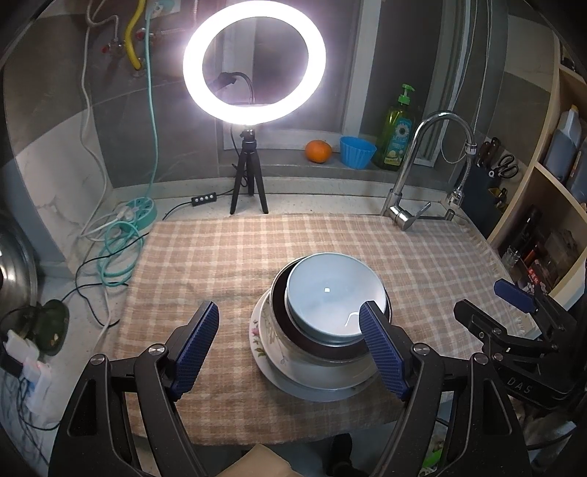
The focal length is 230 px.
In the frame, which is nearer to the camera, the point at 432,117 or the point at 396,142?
the point at 432,117

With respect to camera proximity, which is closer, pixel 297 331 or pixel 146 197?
pixel 297 331

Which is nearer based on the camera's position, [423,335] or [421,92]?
[423,335]

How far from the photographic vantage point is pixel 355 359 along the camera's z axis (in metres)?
0.197

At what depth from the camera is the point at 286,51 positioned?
45.2 cm

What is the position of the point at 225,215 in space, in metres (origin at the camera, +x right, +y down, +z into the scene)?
(-0.159, -0.068, 0.543)

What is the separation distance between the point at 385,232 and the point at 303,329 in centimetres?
38.5

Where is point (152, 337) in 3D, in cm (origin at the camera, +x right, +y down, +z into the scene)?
(-21.2, 14.6, 28.0)

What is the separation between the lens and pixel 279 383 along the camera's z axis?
0.236 metres

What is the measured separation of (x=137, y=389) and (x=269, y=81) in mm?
681

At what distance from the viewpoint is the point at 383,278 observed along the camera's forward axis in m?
0.404

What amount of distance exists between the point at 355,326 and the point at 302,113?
625 mm

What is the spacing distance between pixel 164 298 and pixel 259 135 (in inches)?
20.71

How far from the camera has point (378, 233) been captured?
0.497m

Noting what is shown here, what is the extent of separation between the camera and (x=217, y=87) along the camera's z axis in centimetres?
37.0

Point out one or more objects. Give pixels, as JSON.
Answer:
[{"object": "glaring ring light", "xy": [254, 61]}]

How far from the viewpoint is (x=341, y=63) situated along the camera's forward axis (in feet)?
1.644

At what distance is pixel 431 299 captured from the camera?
376mm
